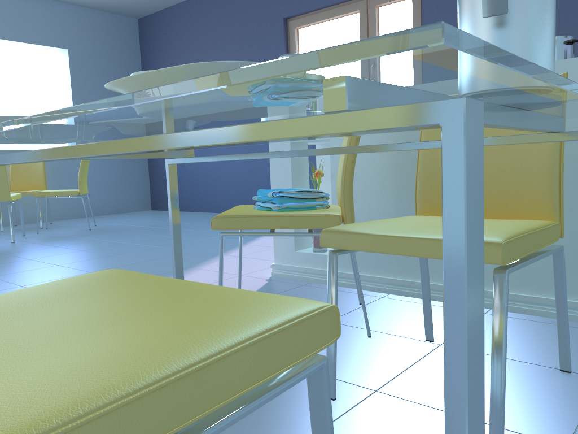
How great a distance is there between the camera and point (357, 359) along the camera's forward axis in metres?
1.33

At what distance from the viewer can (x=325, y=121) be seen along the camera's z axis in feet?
1.19

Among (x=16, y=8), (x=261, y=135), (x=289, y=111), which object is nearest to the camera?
(x=261, y=135)

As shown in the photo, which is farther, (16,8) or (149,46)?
(149,46)

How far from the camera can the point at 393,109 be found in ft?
1.07

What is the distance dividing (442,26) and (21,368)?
372 millimetres

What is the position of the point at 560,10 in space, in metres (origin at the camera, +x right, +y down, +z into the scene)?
(1.85, -1.41, 3.41)

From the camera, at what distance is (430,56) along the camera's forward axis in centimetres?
30

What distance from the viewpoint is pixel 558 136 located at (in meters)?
0.83

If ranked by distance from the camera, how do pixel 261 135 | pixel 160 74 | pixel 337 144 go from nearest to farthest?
pixel 261 135 < pixel 160 74 < pixel 337 144

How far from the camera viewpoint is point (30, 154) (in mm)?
687

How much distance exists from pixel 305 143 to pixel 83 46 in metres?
4.77

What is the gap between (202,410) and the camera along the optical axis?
14.6 inches

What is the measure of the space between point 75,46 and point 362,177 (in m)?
5.15

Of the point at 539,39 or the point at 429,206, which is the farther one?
the point at 429,206

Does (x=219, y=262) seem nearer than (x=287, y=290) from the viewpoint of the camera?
Yes

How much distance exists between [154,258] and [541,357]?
2254 mm

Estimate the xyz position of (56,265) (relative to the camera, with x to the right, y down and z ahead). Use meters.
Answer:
(-1.36, 0.28, 2.92)

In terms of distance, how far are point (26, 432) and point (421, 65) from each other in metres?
0.32

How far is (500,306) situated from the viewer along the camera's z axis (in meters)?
0.85

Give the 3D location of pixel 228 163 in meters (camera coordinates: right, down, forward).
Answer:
(-0.68, -0.61, 5.70)

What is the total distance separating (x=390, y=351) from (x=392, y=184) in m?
0.75

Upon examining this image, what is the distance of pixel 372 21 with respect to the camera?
173 inches
